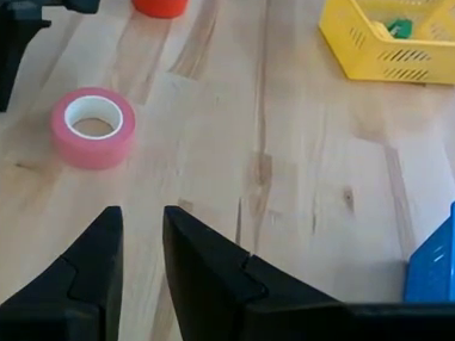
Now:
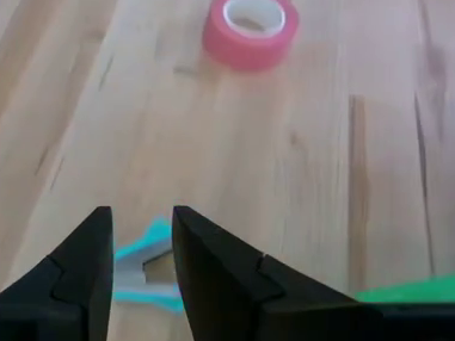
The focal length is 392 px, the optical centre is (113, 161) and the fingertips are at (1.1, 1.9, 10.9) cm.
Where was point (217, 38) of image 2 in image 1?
[55, 138]
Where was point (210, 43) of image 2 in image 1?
[52, 141]
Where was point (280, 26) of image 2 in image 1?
[117, 129]
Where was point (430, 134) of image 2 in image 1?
[247, 237]
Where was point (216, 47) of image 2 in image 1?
[55, 145]
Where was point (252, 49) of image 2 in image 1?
[85, 150]
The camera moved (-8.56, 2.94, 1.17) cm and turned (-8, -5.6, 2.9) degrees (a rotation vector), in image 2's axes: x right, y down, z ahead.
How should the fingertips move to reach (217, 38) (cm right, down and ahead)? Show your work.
Match in image 1: (55, 138)
Lens distortion: small
With the camera's turn undone = (55, 138) rotated by (8, 5.6, -2.9) degrees = (91, 85)
Shift in x = 91 - 217 = -126 px
Pixels from centre = 91 - 113 = -22 px
Depth = (focal length · move right - pixels from centre · move ahead) / shift = (392 · (-8.56) - (-22) · 1.17) / (-126) = (-3355.52 - (-25.74)) / (-126) = -3329.78 / (-126) = 26.4 cm
Right of the camera = (x - centre x) · depth / focal length = (217 - 113) · 26.4 / 392 = 7.0 cm
Down from the camera = (y - centre y) · depth / focal length = (38 - 161) · 26.4 / 392 = -8.3 cm
From the fingertips = (right, down, depth) - fingertips = (7.0, -8.3, 26.4) - (1.1, 1.9, 10.9) = (5.9, -10.2, 15.5) cm
Would the fingertips close on that exact spot? no
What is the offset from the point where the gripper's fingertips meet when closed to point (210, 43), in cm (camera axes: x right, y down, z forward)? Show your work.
Match in image 1: (52, 141)
Lens distortion: small
With the camera's turn undone = (52, 141) rotated by (8, 5.6, -2.9) degrees = (88, 88)
Shift in x = 88 - 210 = -122 px
Pixels from centre = 88 - 113 = -25 px
Depth = (focal length · move right - pixels from centre · move ahead) / shift = (392 · (-8.56) - (-25) · 1.17) / (-122) = (-3355.52 - (-29.25)) / (-122) = -3326.27 / (-122) = 27.3 cm
Right of the camera = (x - centre x) · depth / focal length = (210 - 113) · 27.3 / 392 = 6.8 cm
Down from the camera = (y - centre y) · depth / focal length = (43 - 161) · 27.3 / 392 = -8.2 cm
From the fingertips = (right, down, depth) - fingertips = (6.8, -8.2, 27.3) - (1.1, 1.9, 10.9) = (5.7, -10.1, 16.4) cm
Would the fingertips close on that exact spot? no
